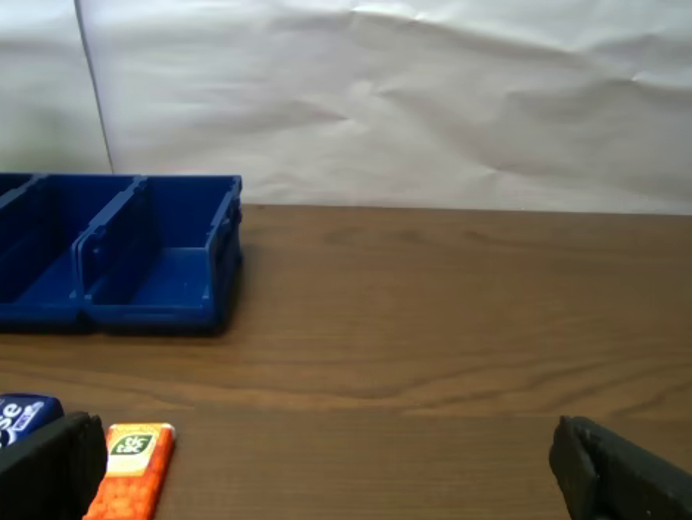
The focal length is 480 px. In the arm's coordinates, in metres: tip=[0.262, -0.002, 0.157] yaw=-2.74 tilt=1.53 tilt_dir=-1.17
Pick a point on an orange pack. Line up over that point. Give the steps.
Orange pack: at (130, 457)
Spot straight below the gripper: below the picture
Error right in the picture ≈ -0.112 m
Error up in the picture ≈ 0.102 m
Picture right, in the arm's axes = (cos(yaw), sin(yaw)) = (cos(-2.74), sin(-2.74)) = (-0.920, -0.391)
Picture up, in the arm's axes = (-sin(yaw), cos(yaw)) = (0.391, -0.920)
Move = error right · picture right + error up · picture up = -0.112 · (-0.920, -0.391) + 0.102 · (0.391, -0.920) = (0.143, -0.050) m
New position = tip + move = (0.262, -0.002) + (0.143, -0.050) = (0.405, -0.052) m
Distance to move = √(0.143² + (-0.050)²) = 0.151 m
Lined up before moving (within 0.02 m)? 0.151 ≥ 0.02, so no
